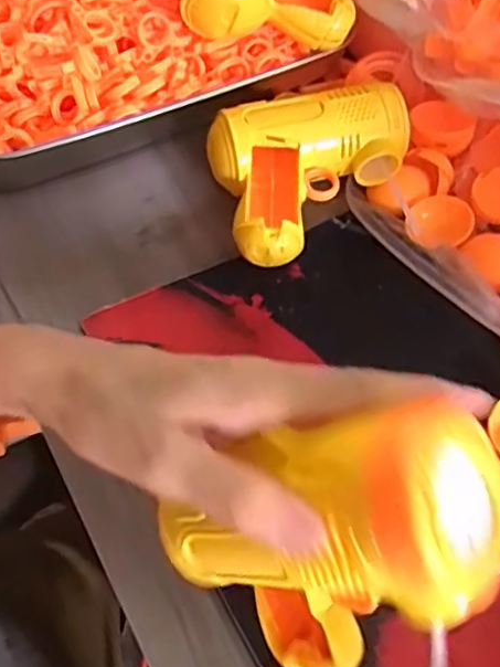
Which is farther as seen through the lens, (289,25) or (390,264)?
(390,264)

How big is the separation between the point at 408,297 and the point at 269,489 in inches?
13.65

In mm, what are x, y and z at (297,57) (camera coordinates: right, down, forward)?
(34, -197, 471)

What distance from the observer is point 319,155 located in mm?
449

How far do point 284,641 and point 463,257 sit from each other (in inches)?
10.16

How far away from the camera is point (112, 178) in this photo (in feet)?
1.530

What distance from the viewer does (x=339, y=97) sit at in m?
0.443

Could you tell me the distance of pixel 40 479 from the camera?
0.687 meters

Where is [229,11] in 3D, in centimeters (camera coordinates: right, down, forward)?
(-1.3, -20.4, 41.3)

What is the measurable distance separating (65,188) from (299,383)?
284 mm

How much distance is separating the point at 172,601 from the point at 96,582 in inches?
6.33

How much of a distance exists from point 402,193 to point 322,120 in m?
0.077

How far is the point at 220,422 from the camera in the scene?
24.4 cm

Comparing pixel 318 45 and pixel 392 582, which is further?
pixel 318 45

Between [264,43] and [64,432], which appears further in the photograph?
[264,43]

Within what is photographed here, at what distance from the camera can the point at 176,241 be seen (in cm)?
44.5

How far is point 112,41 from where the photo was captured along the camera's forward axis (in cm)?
43.2

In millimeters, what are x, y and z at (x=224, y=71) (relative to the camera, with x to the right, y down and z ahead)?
(-18, -184, 461)

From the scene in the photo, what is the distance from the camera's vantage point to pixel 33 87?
0.421 m

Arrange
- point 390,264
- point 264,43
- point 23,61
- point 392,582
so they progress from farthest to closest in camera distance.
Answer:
point 390,264
point 264,43
point 23,61
point 392,582

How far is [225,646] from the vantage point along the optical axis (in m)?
0.342

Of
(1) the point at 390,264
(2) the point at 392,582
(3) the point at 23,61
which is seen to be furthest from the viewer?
(1) the point at 390,264

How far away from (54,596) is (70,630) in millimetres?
24
